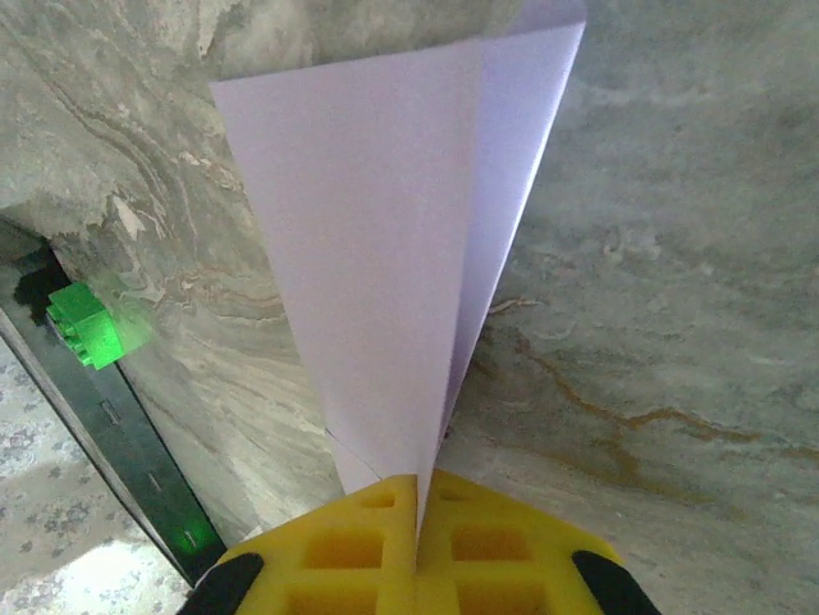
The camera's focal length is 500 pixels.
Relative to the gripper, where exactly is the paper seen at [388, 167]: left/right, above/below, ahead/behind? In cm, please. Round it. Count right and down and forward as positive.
0, -6, 2
